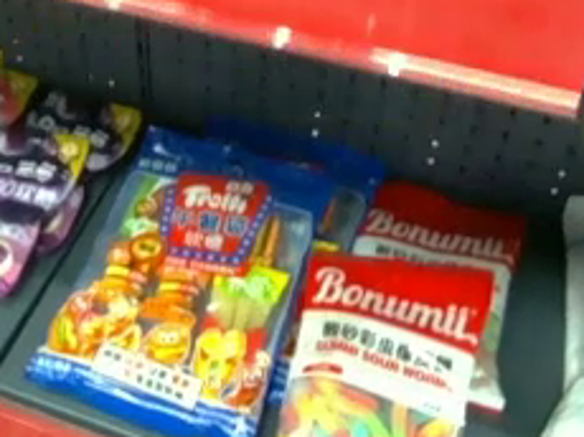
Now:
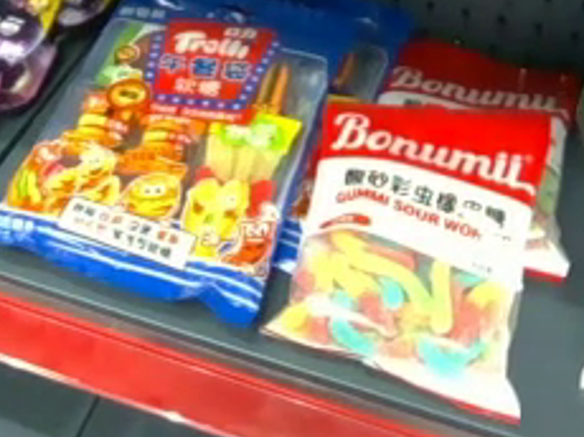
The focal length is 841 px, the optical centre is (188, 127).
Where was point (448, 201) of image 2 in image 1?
[406, 351]
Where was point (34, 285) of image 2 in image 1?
[71, 415]
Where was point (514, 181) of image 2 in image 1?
[460, 333]
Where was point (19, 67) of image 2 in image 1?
[53, 211]
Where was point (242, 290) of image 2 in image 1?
[240, 428]
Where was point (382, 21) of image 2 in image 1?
[358, 171]
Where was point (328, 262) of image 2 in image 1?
[310, 403]
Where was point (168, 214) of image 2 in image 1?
[180, 360]
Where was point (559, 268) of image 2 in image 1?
[497, 402]
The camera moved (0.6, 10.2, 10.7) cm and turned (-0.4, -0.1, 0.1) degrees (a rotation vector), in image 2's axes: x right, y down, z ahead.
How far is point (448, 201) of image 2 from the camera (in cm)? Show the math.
Same point in image 1: (406, 351)
Lens distortion: small
Corrected for the turn = (406, 351) rotated by (0.4, 0.1, -0.1) degrees = (408, 344)
Parallax in y = 344 - 201 = 143 px
Pixels from centre = 344 - 127 = 217 px
Depth = (focal length · move down - pixels from centre · move ahead) / parallax = (841 · 10.2 - 217 · 10.7) / 143 = (8578.2 - 2321.9) / 143 = 6256.3 / 143 = 43.8 cm
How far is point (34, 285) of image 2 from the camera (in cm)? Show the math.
Same point in image 1: (71, 415)
Lens distortion: small
Corrected for the turn = (71, 415) rotated by (0.4, 0.1, -0.1) degrees = (73, 409)
Parallax in y = 409 - 285 = 124 px
Pixels from centre = 409 - 127 = 282 px
Depth = (focal length · move down - pixels from centre · move ahead) / parallax = (841 · 10.2 - 282 · 10.7) / 124 = (8578.2 - 3017.4) / 124 = 5560.8 / 124 = 44.8 cm
